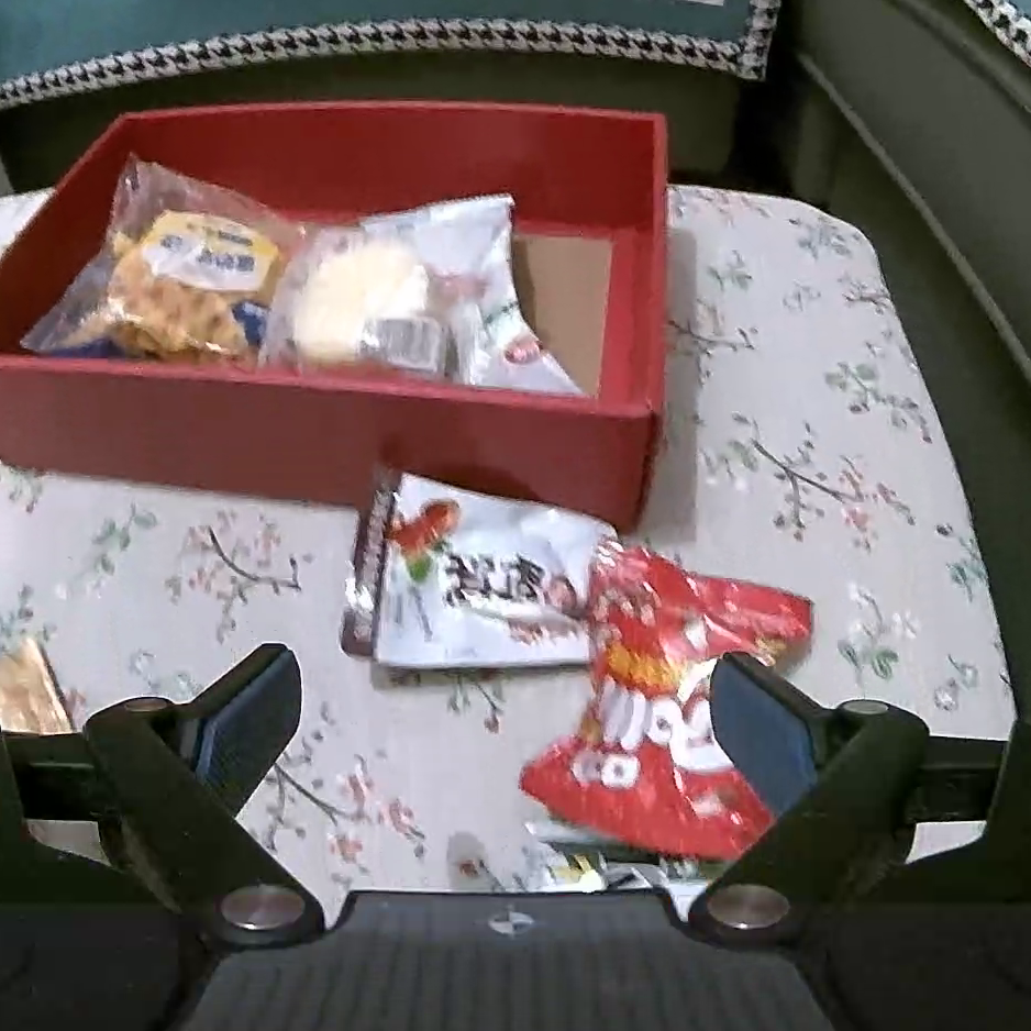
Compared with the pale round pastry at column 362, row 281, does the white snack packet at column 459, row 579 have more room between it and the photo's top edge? Yes.
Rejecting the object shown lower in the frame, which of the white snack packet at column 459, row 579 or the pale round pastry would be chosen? The pale round pastry.
